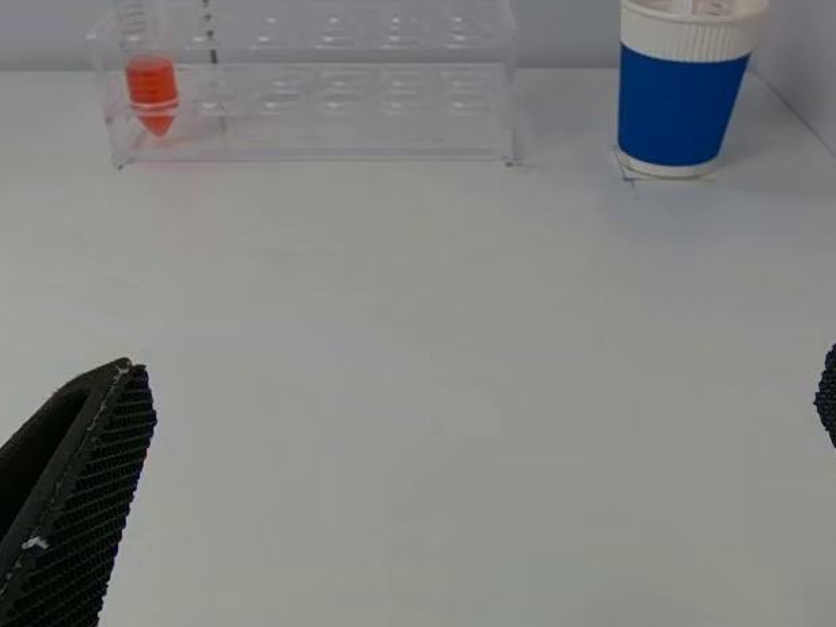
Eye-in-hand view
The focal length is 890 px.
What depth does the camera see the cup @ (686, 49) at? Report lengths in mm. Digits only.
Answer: 449
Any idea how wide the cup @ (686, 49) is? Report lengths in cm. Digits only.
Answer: 6.3
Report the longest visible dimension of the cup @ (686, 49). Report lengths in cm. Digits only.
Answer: 8.8
